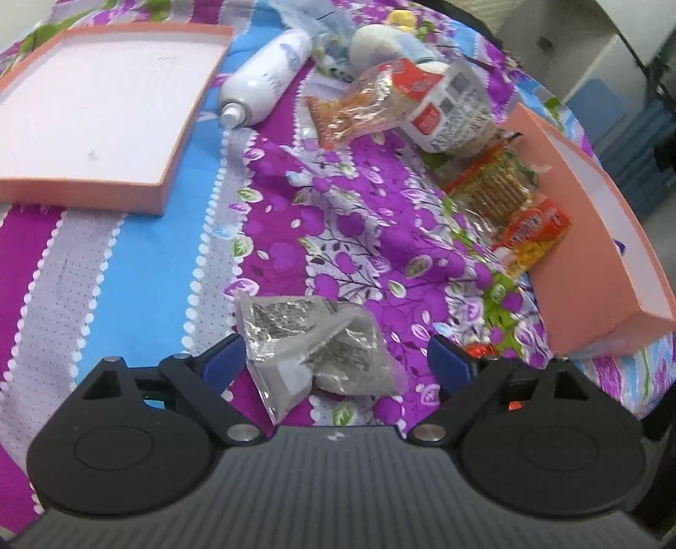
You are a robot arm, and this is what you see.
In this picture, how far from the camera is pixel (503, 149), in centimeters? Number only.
33.1
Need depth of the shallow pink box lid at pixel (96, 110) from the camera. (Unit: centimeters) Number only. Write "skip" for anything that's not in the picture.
22.7
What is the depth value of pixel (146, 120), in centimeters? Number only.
24.1
